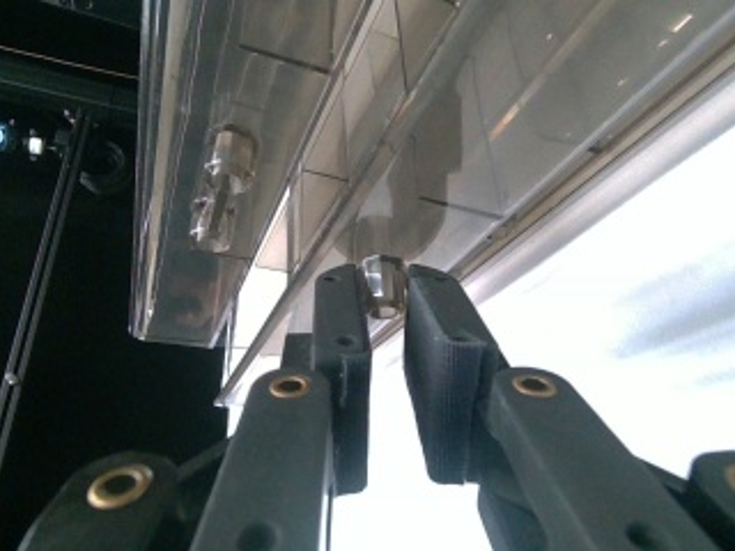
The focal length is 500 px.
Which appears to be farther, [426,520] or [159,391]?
[159,391]

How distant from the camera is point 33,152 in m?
1.60

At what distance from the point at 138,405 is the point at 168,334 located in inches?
50.19

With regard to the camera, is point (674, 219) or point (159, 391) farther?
point (159, 391)

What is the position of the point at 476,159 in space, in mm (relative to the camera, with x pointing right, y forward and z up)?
(22, 101, 23)

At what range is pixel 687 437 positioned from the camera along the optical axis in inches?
3.87

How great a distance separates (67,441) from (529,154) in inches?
55.84

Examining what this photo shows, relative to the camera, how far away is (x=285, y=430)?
6.1 centimetres

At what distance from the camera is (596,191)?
0.11 metres

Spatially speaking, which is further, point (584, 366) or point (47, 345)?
point (47, 345)

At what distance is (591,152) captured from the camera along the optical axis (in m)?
0.10

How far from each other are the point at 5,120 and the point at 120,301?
0.83 m

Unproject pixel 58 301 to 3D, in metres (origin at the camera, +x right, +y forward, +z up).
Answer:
(-0.869, 1.349, -0.074)

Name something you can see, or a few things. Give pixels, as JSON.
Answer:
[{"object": "small metal knob", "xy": [382, 283]}]

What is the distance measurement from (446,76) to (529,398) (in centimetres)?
5.1

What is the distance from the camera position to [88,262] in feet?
4.73

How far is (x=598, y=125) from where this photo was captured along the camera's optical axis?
3.81 inches

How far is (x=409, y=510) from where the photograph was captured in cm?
18.0
